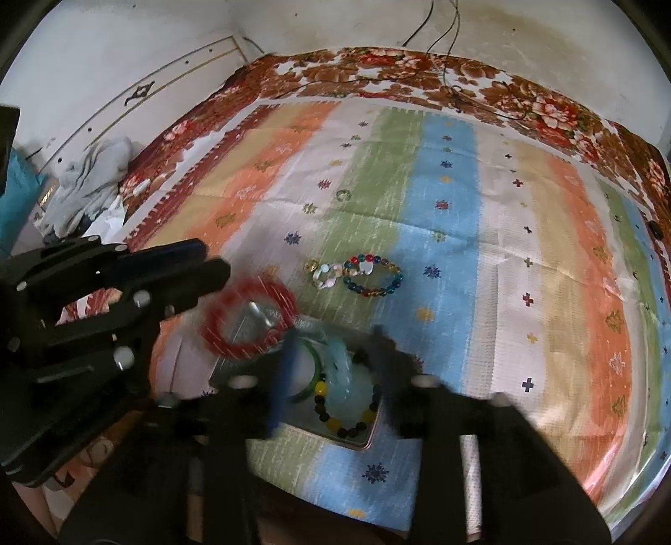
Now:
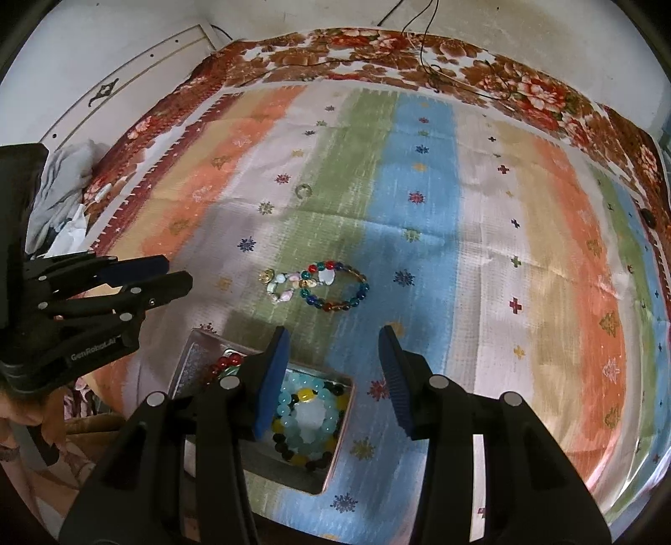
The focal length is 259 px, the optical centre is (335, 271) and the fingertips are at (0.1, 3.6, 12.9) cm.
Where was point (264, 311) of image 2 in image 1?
[309, 295]
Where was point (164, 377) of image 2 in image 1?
[206, 352]
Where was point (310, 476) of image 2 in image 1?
[344, 443]
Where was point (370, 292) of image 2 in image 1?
[404, 282]
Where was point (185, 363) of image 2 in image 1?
[237, 334]
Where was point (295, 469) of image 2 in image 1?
[332, 435]
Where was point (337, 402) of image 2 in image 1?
[371, 378]
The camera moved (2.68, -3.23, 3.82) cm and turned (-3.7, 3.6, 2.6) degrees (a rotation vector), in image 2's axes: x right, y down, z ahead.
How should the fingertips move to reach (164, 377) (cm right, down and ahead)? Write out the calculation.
Same point in image 1: (206, 352)
Lens distortion: too large to triangulate
Depth ≈ 22.4 cm
Right of the camera ≈ -19.1 cm
Down from the camera ≈ 11.8 cm
Offset = (right, down, depth) - fingertips = (-19.1, 11.8, 22.4) - (0.1, 3.6, 12.9) = (-19.2, 8.2, 9.5) cm
Between the fingers? no
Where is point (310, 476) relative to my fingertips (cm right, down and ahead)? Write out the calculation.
Same point in image 1: (344, 443)
Lens distortion: too large to triangulate
Depth ≈ 16.6 cm
Right of the camera ≈ -2.1 cm
Down from the camera ≈ 17.3 cm
Offset = (right, down, depth) - fingertips = (-2.1, 17.3, 16.6) - (0.1, 3.6, 12.9) = (-2.2, 13.7, 3.7) cm
Between the fingers? no
